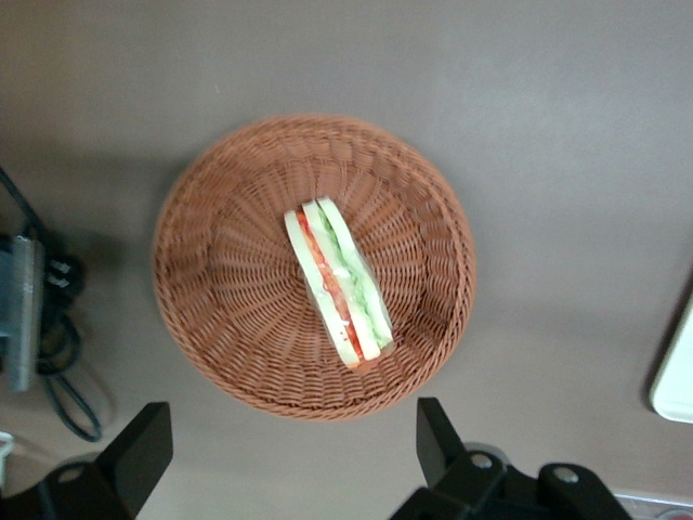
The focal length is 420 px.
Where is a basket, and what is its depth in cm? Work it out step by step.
Pixel: (205, 325)
Endpoints: (154, 268), (474, 268)
Apparent span = 474 - 154 = 320 px
True span ≈ 28.9 cm
Depth = focal length · true span / apparent span = 420 · 28.9 / 320 = 37.9 cm
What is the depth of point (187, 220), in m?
0.381
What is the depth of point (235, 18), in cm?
36.6
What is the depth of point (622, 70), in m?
0.372
